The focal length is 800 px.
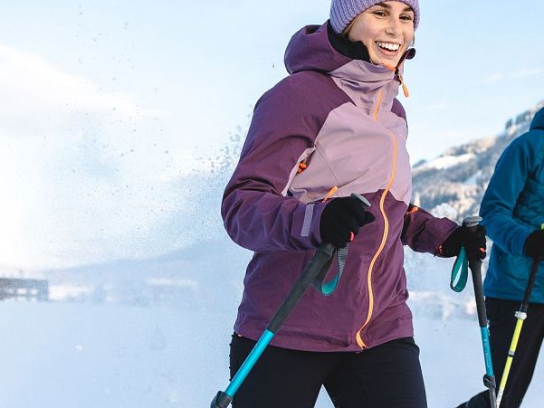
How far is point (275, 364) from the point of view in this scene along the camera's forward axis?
2.31 metres

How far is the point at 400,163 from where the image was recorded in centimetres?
242

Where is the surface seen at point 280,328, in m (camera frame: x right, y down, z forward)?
(0.02, 0.35, 2.29)

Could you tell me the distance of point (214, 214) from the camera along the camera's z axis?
8081 mm

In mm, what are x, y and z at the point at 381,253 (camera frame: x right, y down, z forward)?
(321, 145, 2363)

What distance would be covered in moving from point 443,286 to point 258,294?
2254 cm

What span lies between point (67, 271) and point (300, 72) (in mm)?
10482

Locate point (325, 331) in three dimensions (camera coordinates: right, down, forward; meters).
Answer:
(0.15, 0.36, 2.26)

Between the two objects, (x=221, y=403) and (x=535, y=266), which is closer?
(x=221, y=403)

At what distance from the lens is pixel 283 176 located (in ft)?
7.26

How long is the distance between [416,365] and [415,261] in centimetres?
1487

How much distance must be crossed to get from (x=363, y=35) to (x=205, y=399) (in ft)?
15.4

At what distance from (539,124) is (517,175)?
0.99 feet

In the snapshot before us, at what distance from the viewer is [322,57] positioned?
7.82 ft

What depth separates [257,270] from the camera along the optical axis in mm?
2437

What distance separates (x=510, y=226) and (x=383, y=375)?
1.48 m

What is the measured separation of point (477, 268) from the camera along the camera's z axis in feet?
9.01

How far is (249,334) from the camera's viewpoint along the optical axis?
94.6 inches

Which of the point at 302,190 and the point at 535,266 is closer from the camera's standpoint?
the point at 302,190

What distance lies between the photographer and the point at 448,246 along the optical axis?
2629mm
